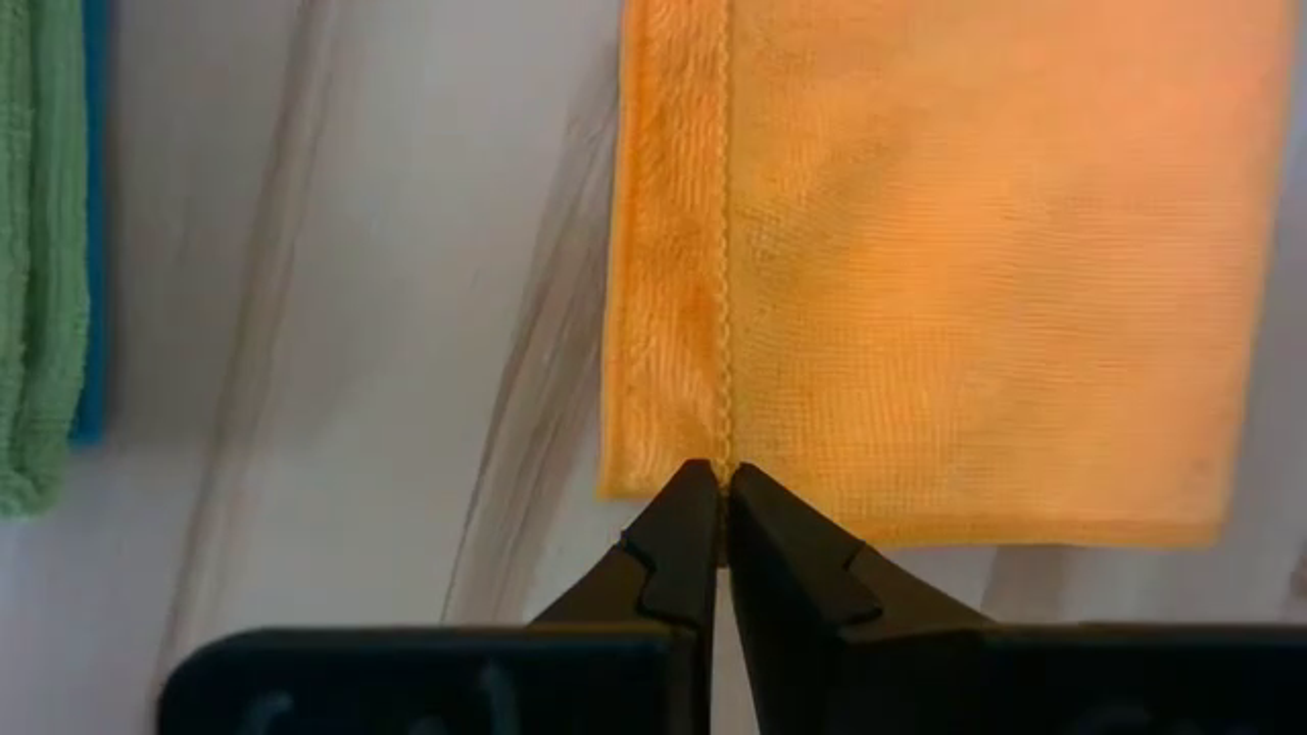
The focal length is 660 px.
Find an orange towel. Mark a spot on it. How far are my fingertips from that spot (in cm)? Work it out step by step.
Where the fingertips would meet: at (720, 489), depth ≈ 11.0 cm
Orange towel: at (940, 243), depth ≈ 14.4 cm
Forward = object depth − fingertip depth = 14.4 − 11.0 = 3.4 cm
Right of the fingertips ≈ 5.1 cm
Down from the fingertips ≈ -4.7 cm
Distance = √(forward² + right² + down²) = √(3.4² + 5.1² + (-4.7)²) = 7.7 cm
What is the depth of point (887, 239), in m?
0.143
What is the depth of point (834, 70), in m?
0.141
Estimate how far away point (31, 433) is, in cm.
11.4
